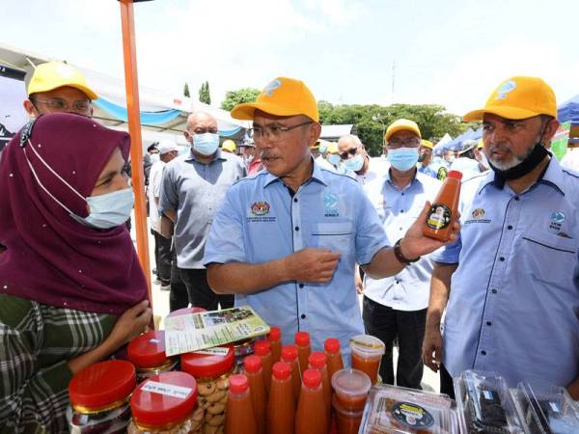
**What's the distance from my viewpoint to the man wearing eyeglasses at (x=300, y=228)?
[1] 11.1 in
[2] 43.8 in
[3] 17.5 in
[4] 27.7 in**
2

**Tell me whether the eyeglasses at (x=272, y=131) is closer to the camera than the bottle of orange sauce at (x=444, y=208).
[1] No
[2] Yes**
1

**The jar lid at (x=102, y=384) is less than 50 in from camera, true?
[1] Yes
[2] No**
1

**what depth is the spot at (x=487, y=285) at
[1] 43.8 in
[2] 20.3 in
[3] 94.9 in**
1

